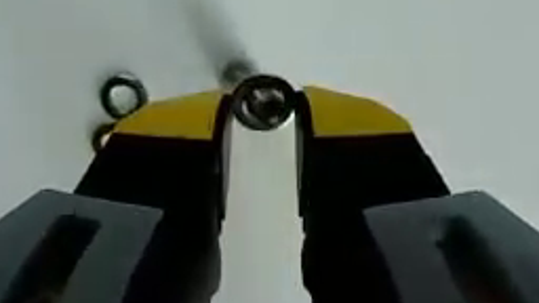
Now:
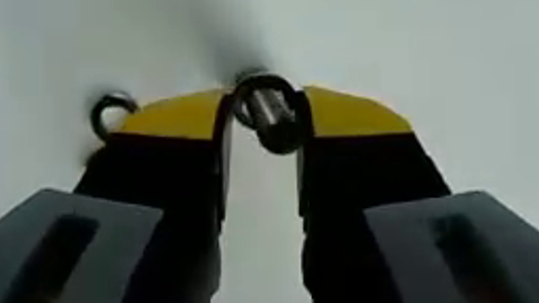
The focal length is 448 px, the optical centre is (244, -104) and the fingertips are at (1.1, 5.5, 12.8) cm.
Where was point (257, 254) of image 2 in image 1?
[252, 253]
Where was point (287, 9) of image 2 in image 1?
[277, 19]
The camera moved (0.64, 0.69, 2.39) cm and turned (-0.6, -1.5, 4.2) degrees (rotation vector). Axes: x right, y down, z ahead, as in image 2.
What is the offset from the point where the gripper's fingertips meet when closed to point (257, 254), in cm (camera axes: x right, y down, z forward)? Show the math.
Match in image 1: (252, 253)
Lens distortion: too large to triangulate
Depth by eye ≈ 12.4 cm
Right of the camera ≈ 0.5 cm
Down from the camera ≈ 13.1 cm
From the fingertips = (right, down, depth) − fingertips = (0.5, 13.1, 12.4) − (1.1, 5.5, 12.8) = (-0.6, 7.6, -0.4) cm
Between the fingers? no
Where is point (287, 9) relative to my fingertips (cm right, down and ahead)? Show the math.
Match in image 1: (277, 19)
Lens distortion: small
Corrected for the turn = (277, 19) rotated by (0.6, 1.5, -4.2) degrees = (297, 11)
Parallax in x = 297 − 287 = 10 px
Pixels from centre = 297 − 244 = 53 px
Depth = (focal length × move right − pixels from centre × move ahead) / parallax = (448 × 0.64 − 53 × 2.39) / 10 = (286.72 − 126.67) / 10 = 160.05 / 10 = 16.0 cm
Right of the camera ≈ 1.6 cm
Down from the camera ≈ 4.2 cm
From the fingertips = (right, down, depth) − fingertips = (1.6, 4.2, 16.0) − (1.1, 5.5, 12.8) = (0.5, -1.3, 3.2) cm
Between the fingers? no
